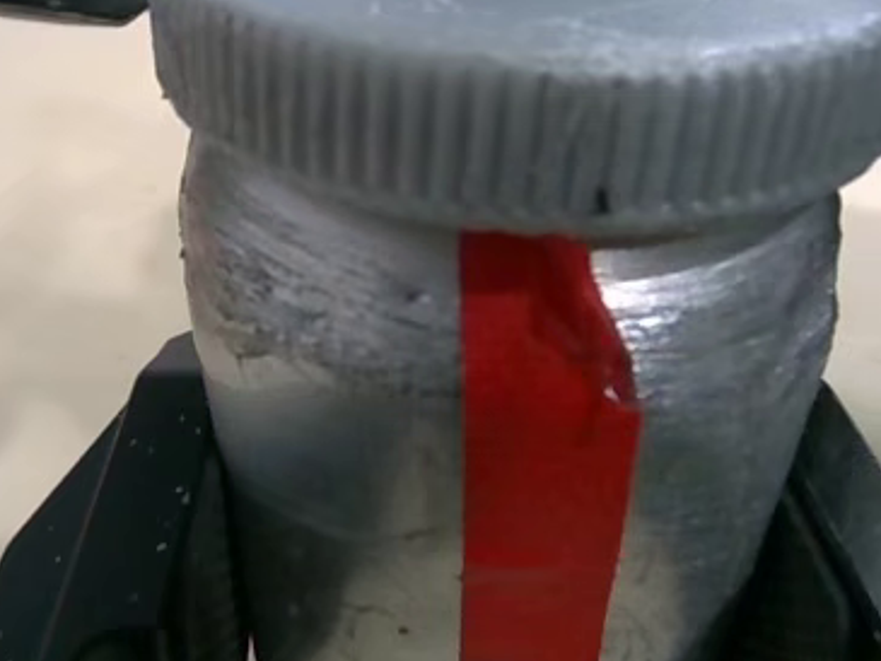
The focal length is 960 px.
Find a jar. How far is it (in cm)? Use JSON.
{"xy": [512, 498], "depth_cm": 5.8}
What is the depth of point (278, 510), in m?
0.066
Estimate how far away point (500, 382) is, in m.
0.055
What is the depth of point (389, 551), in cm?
6.1
